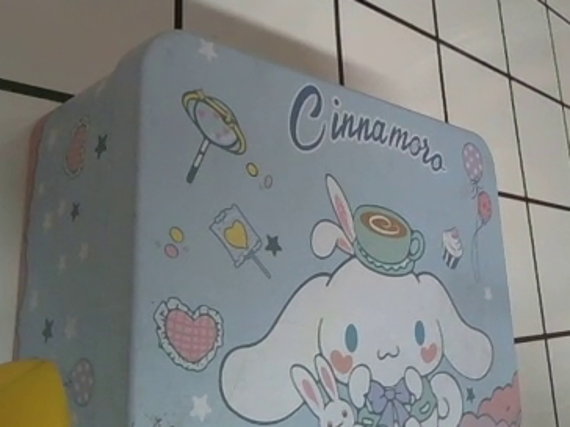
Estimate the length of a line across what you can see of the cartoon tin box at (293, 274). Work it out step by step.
Physical span ≈ 18.0 cm
Edge pixels: (20, 304), (501, 252)
Span in the image = sqrt((501 - 20)^2 + (304 - 252)^2) = 484 px
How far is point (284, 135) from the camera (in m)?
0.184
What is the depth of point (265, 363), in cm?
16.2
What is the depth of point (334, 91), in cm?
20.6
